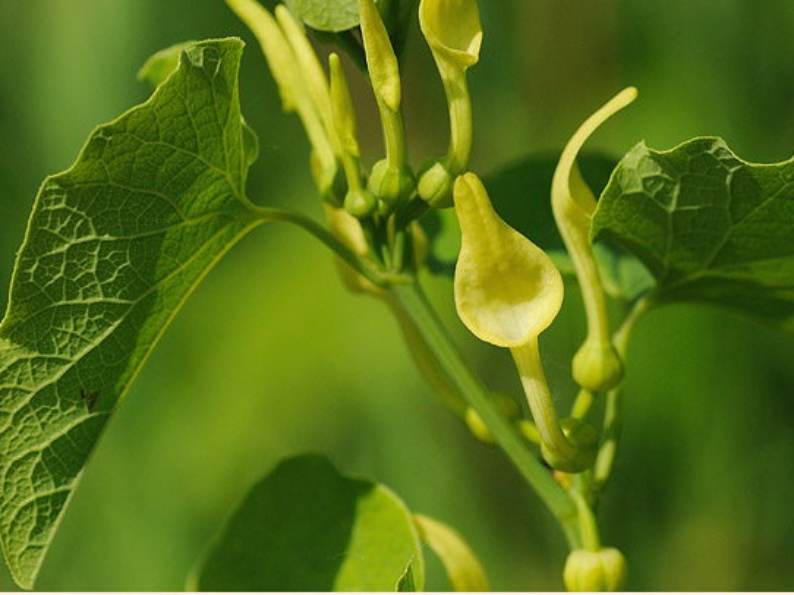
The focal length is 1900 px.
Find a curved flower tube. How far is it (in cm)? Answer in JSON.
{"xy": [582, 252], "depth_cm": 18.4}
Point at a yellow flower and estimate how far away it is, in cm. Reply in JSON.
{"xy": [513, 308], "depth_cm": 16.9}
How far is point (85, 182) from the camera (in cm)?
17.3
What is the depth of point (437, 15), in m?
0.174
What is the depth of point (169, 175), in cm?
17.9
